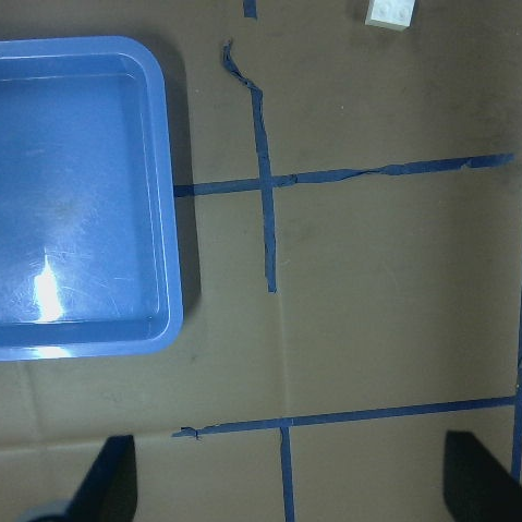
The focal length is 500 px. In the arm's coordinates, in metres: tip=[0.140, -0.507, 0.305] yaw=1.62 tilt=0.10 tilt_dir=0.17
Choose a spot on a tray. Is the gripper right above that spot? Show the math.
Tray: at (37, 237)
Spot straight below the gripper: (259, 260)
Offset right in the picture ~ -0.198 m
Offset up in the picture ~ 0.026 m
Picture right, in the arm's axes = (cos(yaw), sin(yaw)) = (cos(1.62), sin(1.62)) = (-0.049, 0.999)
Picture up, in the arm's axes = (-sin(yaw), cos(yaw)) = (-0.999, -0.049)
Move = offset right * picture right + offset up * picture up = -0.198 * (-0.049, 0.999) + 0.026 * (-0.999, -0.049) = (-0.016, -0.199) m
Goal = tip + move = (0.140, -0.507) + (-0.016, -0.199) = (0.124, -0.706) m
Length of the move = sqrt((-0.016)**2 + (-0.199)**2) = 0.200 m
Lined up (within 0.02 m)? 0.200 >= 0.02, so no
